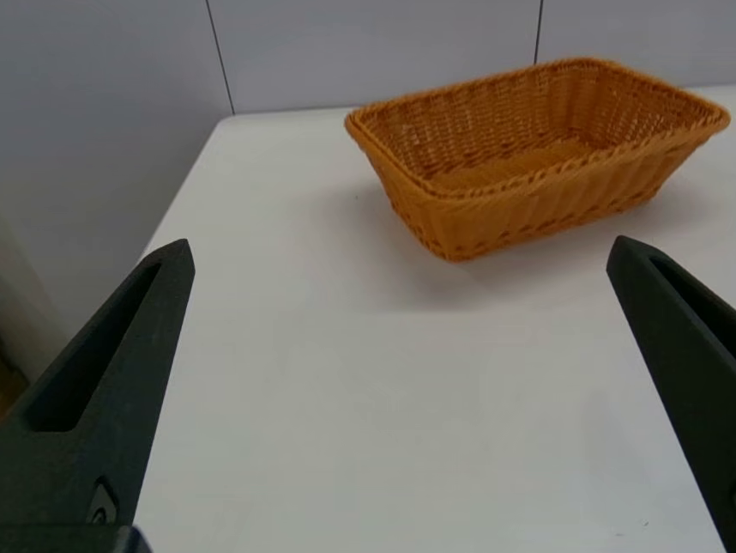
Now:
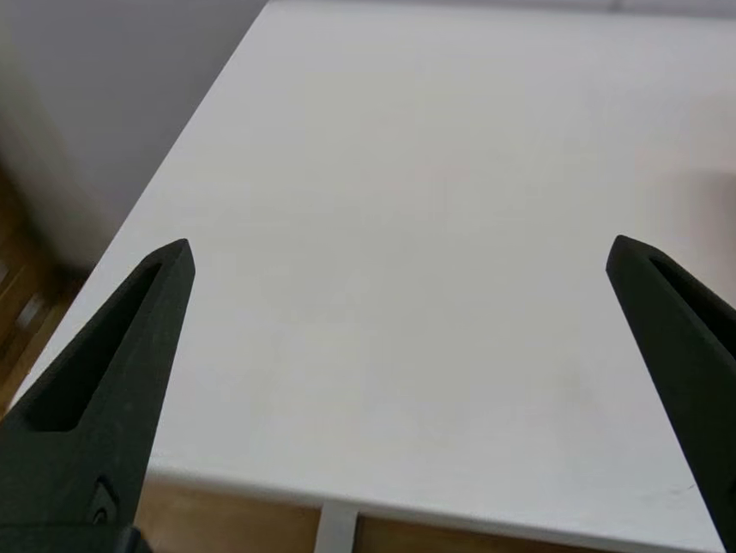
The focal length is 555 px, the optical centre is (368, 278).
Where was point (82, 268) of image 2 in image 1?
hidden
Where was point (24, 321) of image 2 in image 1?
hidden
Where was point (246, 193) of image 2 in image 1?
[211, 296]
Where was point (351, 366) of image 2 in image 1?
[324, 446]
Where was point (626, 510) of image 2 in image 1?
[600, 549]
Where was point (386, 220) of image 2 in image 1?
[345, 304]
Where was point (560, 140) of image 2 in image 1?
hidden
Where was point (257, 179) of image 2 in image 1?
[221, 281]
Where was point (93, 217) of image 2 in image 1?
[66, 339]
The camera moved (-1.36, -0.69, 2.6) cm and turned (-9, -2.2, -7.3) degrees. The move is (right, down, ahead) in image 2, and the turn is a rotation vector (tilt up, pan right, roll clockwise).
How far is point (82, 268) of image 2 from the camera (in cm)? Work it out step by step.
In image 1: hidden, so can't triangulate
Depth ≈ 128.1 cm
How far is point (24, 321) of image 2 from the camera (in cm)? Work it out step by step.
In image 1: hidden, so can't triangulate
Depth ≈ 119.2 cm
